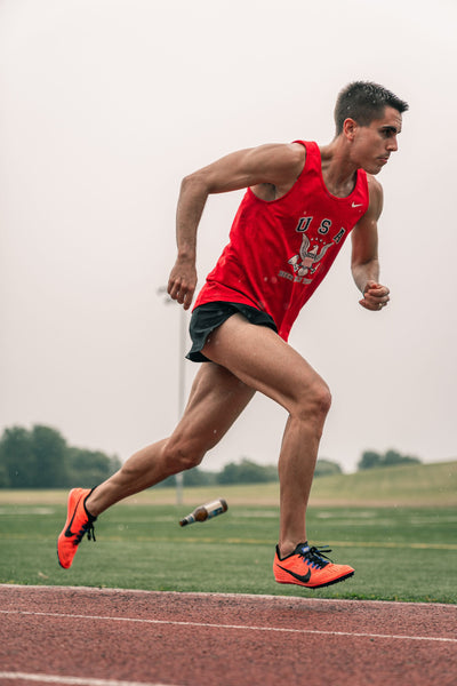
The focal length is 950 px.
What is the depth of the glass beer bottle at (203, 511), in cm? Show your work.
Edges: (179, 523), (227, 504)
Real span: about 29.0 cm
Apparent span = sqrt((227 - 179)^2 + (523 - 504)^2) = 52 px
Distance = focal length * real span / apparent span = 950 * 29.0 / 52 = 529.8 cm
